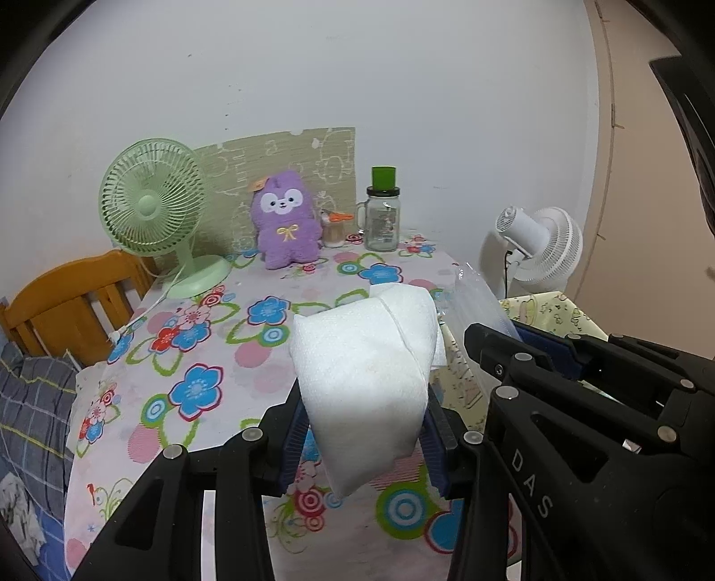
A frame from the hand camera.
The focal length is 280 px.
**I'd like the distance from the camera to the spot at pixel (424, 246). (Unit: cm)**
64.5 cm

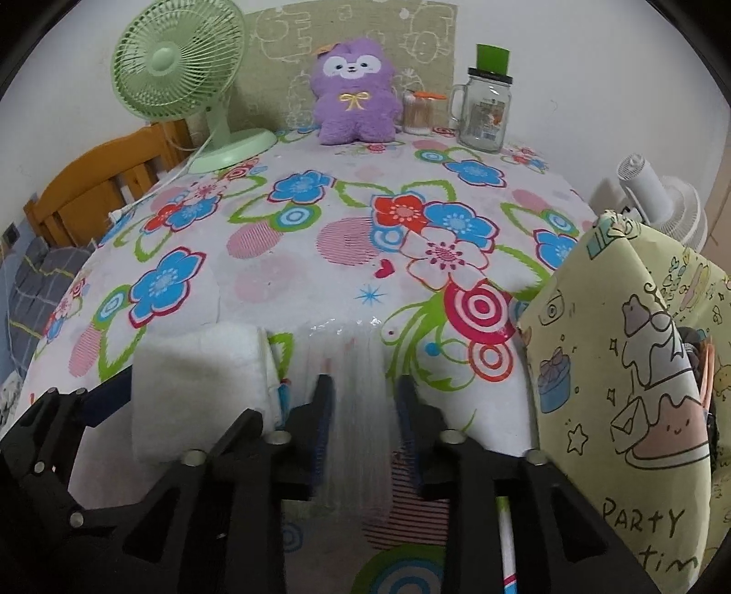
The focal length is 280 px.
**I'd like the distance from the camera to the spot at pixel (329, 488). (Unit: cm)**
11.5 cm

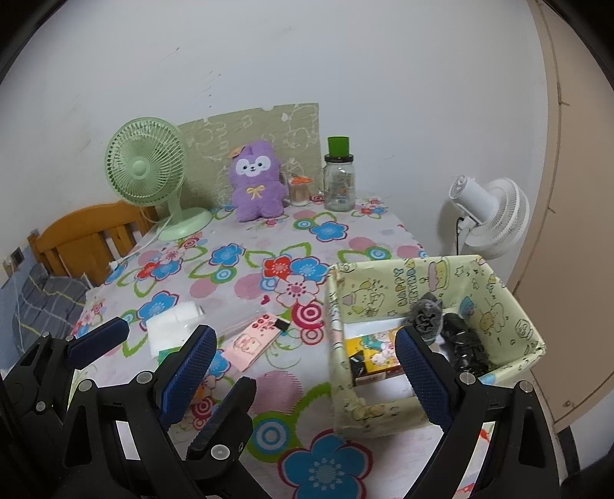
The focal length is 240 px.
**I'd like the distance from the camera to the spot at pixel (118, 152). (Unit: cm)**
36.3 cm

